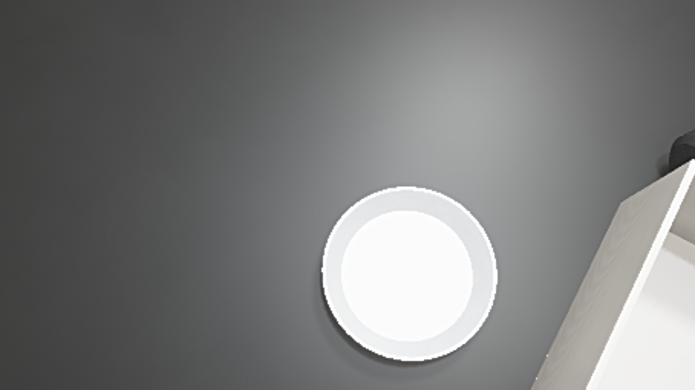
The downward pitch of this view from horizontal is 75 deg.
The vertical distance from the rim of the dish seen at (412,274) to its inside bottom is 14 millimeters.
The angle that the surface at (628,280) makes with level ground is 89 deg.
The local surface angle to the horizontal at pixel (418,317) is 0 deg.
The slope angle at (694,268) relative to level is 0 deg.
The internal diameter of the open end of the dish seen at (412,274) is 92 millimeters.
